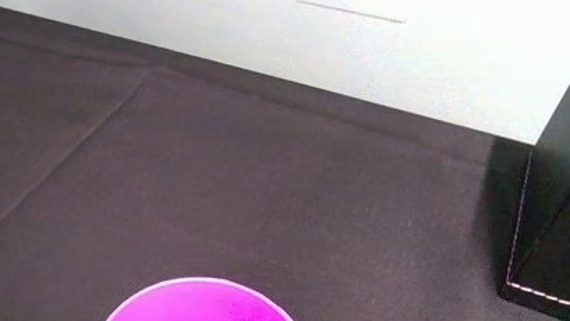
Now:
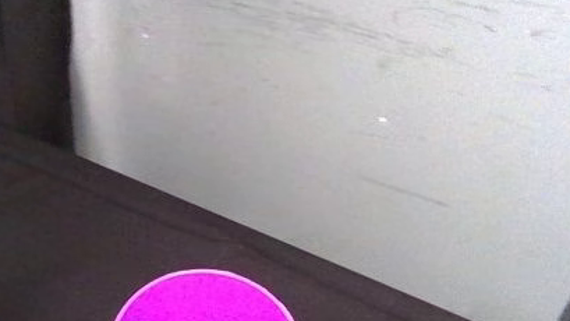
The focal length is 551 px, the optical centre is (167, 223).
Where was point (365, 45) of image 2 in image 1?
out of view
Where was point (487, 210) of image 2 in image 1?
[445, 20]
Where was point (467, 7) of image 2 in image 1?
out of view
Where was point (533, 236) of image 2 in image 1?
[496, 44]
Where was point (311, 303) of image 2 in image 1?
[257, 122]
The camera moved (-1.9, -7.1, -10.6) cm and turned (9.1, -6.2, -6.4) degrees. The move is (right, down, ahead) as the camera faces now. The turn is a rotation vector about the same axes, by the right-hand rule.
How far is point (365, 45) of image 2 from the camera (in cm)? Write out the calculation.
Same point in image 1: out of view, so can't triangulate
Depth by eye ≈ 67.5 cm
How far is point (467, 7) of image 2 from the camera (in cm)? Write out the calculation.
Same point in image 1: out of view, so can't triangulate
Depth by eye ≈ 58.9 cm
